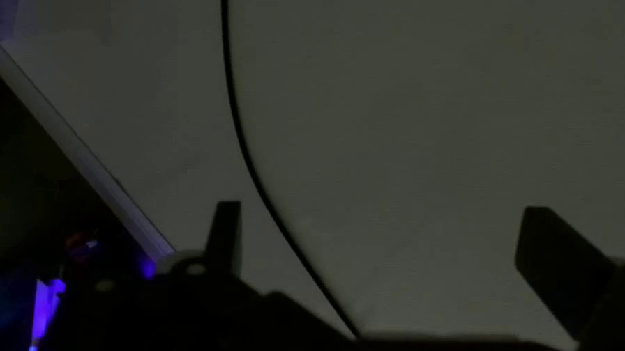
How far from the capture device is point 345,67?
0.935 ft

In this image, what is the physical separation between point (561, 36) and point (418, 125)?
79 mm

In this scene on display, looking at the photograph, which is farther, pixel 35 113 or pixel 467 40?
pixel 35 113

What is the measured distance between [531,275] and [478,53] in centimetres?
13.0

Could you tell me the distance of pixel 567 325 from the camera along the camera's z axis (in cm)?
13.8

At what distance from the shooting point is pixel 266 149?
13.07 inches

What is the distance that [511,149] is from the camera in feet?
0.848

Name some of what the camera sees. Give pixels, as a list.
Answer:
- curved cable (236, 115)

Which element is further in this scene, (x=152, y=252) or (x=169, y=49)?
(x=152, y=252)

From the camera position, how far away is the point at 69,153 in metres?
0.439

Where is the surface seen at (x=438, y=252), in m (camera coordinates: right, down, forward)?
(0.072, 0.044, 0.299)

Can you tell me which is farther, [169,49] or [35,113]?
[35,113]

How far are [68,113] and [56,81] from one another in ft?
0.090

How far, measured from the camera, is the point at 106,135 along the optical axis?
0.406 metres

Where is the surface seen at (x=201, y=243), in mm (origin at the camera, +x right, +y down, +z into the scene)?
(-87, 53, 395)

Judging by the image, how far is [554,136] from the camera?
0.247 metres

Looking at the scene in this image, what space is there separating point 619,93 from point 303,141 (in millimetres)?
166

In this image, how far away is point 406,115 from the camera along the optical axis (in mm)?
278
